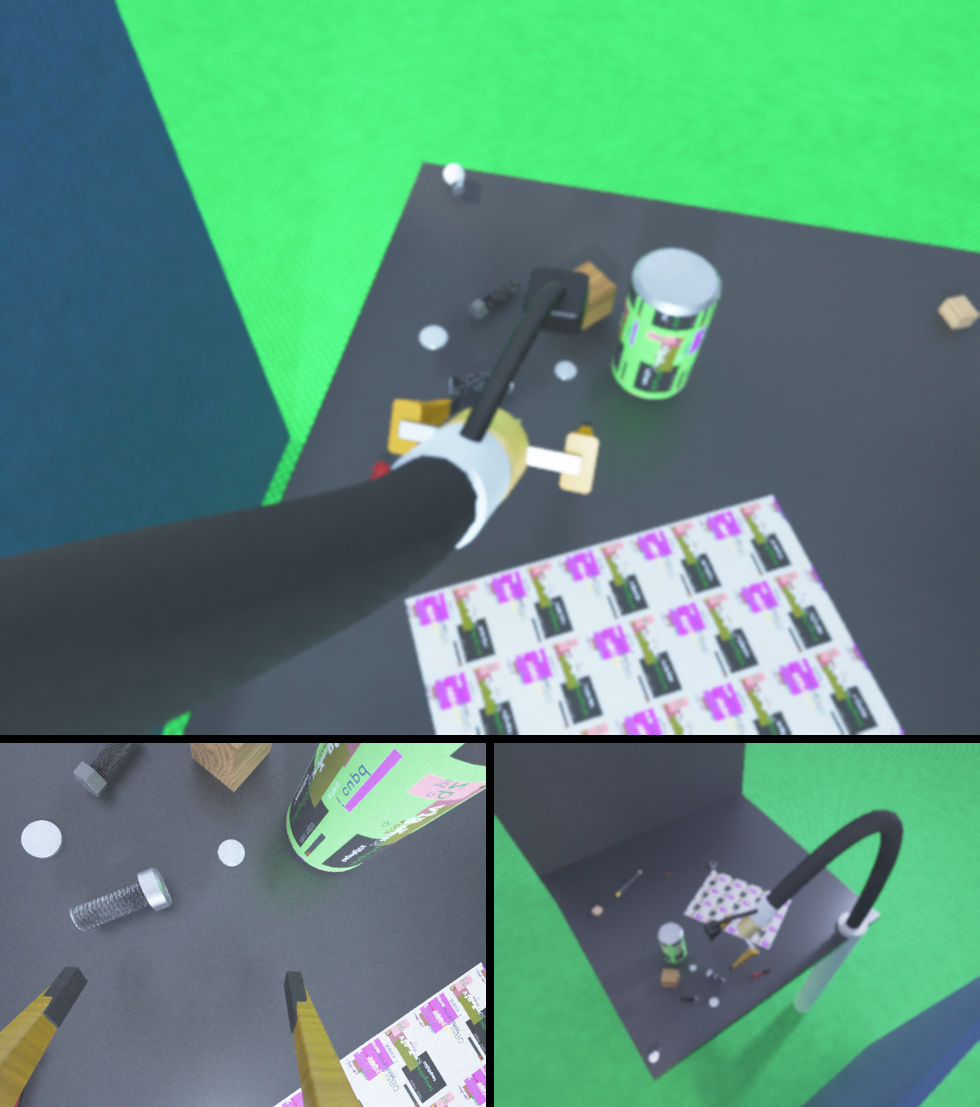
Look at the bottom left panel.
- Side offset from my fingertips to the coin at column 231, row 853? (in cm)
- Right 2.0 centimeters.
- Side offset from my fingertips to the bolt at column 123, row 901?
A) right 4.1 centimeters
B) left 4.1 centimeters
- B)
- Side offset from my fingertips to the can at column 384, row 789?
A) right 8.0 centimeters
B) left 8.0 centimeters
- A)
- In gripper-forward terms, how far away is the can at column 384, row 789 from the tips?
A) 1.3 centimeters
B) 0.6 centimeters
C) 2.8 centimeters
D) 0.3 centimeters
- C)
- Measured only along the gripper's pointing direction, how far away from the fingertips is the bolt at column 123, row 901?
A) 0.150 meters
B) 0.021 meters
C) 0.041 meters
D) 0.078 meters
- C)
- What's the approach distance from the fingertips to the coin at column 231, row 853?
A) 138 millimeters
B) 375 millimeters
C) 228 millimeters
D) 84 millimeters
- D)
